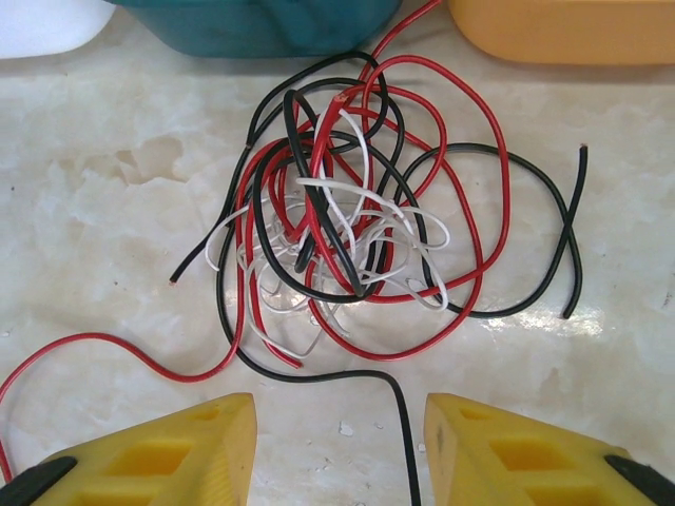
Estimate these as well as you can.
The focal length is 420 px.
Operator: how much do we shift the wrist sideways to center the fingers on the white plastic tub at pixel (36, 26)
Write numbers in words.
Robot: fifteen centimetres to the left
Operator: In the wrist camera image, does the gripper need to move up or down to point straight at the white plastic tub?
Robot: up
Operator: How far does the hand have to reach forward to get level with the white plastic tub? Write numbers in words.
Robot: seventeen centimetres
